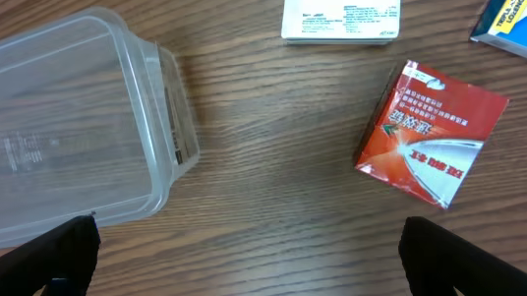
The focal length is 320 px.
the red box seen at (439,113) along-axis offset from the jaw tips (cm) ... 13
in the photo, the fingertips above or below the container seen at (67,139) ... below
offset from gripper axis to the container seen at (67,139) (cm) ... 18 left; 8 down
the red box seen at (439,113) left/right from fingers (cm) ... 13 right
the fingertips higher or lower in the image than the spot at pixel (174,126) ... lower
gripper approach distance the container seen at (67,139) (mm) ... 209
